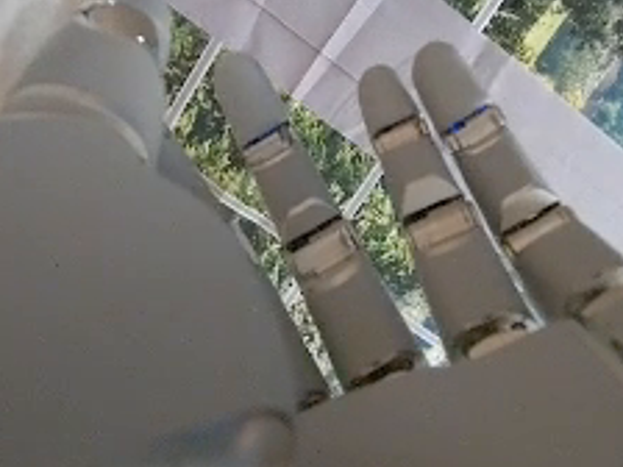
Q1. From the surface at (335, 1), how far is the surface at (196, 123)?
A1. about 17.4 cm

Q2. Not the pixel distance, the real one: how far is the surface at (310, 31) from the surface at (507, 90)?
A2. about 20.0 cm

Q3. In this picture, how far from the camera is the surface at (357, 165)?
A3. about 62.8 cm

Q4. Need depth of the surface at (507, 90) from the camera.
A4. about 60.4 cm

